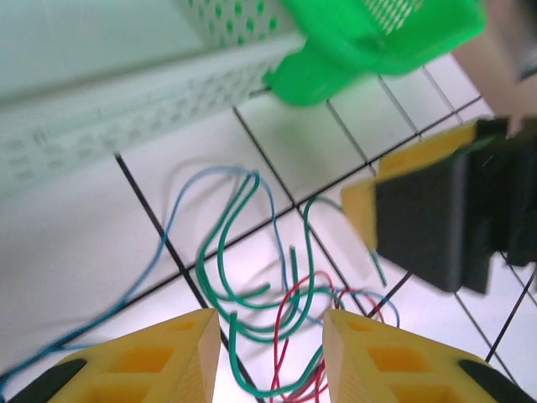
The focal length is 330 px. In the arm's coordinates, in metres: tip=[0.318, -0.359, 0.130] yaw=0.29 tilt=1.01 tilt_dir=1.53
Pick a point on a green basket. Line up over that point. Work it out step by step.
Green basket: at (306, 73)
Going straight down, the gripper lands at: (178, 346)
Gap right in the image ~ 0.059 m
Gap up in the image ~ 0.184 m
Image right, in the arm's axes = (cos(yaw), sin(yaw)) = (cos(0.29), sin(0.29)) = (0.958, 0.286)
Image up, in the arm's axes = (-sin(yaw), cos(yaw)) = (-0.286, 0.958)
Move = gap right * image right + gap up * image up = 0.059 * (0.958, 0.286) + 0.184 * (-0.286, 0.958) = (0.004, 0.193) m
New position = tip + move = (0.318, -0.359) + (0.004, 0.193) = (0.322, -0.166) m
Length of the move = sqrt(0.004**2 + 0.193**2) = 0.193 m
Lined up before the move (within 0.02 m)? 0.193 >= 0.02, so no
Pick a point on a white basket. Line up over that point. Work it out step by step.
White basket: at (85, 66)
Going straight down, the gripper lands at: (178, 346)
Gap right in the image ~ -0.085 m
Gap up in the image ~ 0.169 m
Image right, in the arm's axes = (cos(yaw), sin(yaw)) = (cos(0.29), sin(0.29)) = (0.958, 0.286)
Image up, in the arm's axes = (-sin(yaw), cos(yaw)) = (-0.286, 0.958)
Move = gap right * image right + gap up * image up = -0.085 * (0.958, 0.286) + 0.169 * (-0.286, 0.958) = (-0.130, 0.138) m
New position = tip + move = (0.318, -0.359) + (-0.130, 0.138) = (0.188, -0.221) m
Length of the move = sqrt((-0.130)**2 + 0.138**2) = 0.190 m
Lined up before the move (within 0.02 m)? 0.190 >= 0.02, so no
